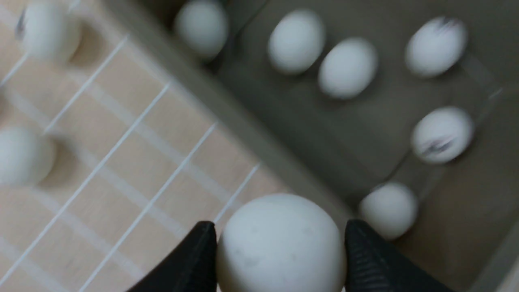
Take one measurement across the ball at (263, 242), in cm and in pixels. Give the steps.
True size ≈ 3.7 cm
Edges: (218, 242), (343, 242)
Apparent size = 343 - 218 = 125 px
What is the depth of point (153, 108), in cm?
29.0
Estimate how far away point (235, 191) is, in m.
0.29
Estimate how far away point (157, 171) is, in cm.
28.6
